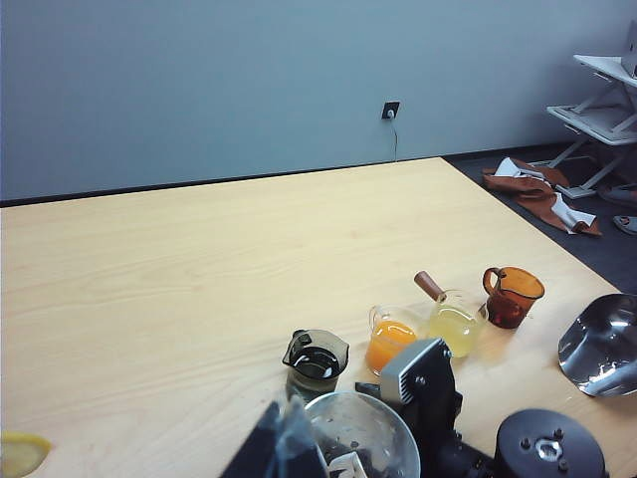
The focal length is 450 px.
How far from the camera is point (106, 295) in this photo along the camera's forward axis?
522 mm

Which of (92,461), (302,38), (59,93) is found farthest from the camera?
(302,38)

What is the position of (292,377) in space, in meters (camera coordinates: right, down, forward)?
(-0.034, 0.134, 0.441)

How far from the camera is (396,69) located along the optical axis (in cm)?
220.4

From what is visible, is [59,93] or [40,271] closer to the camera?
[40,271]

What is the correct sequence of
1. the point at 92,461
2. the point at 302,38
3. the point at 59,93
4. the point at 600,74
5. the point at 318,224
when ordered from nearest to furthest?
the point at 92,461
the point at 318,224
the point at 59,93
the point at 302,38
the point at 600,74

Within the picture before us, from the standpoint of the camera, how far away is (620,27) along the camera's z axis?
269.9cm

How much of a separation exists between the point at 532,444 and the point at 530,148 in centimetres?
317.0

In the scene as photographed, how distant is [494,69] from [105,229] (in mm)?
2416

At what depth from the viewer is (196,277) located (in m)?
0.571

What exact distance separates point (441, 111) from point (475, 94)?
22.2 cm

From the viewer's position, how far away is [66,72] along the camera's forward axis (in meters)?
1.558

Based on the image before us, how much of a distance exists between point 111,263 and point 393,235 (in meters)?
0.407

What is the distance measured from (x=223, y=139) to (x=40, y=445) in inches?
72.68

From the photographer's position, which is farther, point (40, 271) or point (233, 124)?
point (233, 124)

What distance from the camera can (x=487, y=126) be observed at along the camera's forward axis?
9.091ft

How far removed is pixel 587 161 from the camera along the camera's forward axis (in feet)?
10.712

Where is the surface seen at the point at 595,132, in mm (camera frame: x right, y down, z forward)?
(1525, -609, 2578)

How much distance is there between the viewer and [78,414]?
0.408m

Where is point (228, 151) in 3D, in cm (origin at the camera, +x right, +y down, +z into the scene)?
(-45.1, -40.4, 206.9)

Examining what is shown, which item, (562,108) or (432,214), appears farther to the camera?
(562,108)

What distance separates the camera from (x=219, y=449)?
405 millimetres

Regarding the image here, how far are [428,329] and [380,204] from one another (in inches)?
11.57
